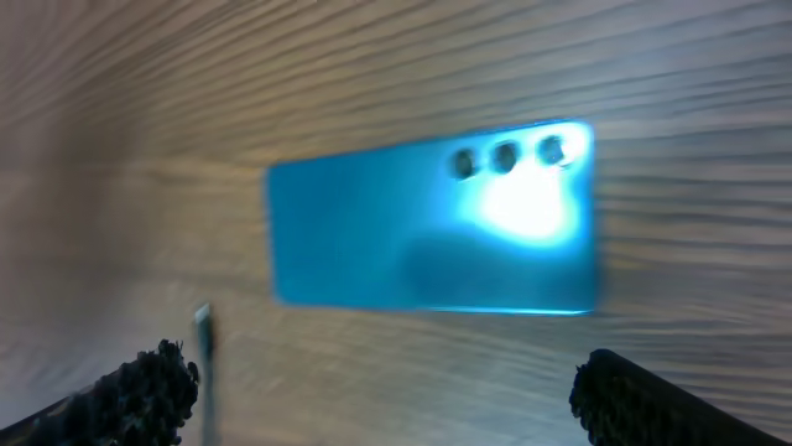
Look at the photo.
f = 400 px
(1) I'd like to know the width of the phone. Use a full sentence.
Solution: To grasp the phone, the gripper must open about 7.4 centimetres.
